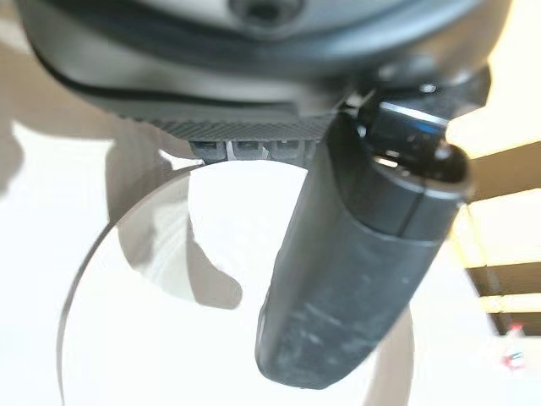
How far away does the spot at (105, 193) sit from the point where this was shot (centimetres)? Roughly 15.0 centimetres from the viewpoint.
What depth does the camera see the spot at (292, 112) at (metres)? Its depth is about 0.060 metres.
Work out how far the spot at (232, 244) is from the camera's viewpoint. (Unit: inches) It's about 6.7 inches away.
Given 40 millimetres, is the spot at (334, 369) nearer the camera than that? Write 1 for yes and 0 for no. 0
